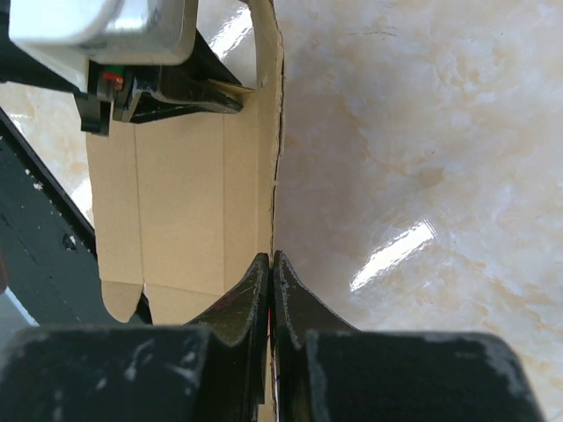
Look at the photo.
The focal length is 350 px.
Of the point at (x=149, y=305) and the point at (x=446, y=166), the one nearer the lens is the point at (x=446, y=166).
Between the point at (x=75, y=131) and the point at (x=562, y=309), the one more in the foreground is the point at (x=562, y=309).
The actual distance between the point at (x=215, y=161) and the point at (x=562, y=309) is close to 11.5 inches.
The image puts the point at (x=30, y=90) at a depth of 13.1 inches.
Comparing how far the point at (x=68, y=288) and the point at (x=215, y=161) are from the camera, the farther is the point at (x=68, y=288).
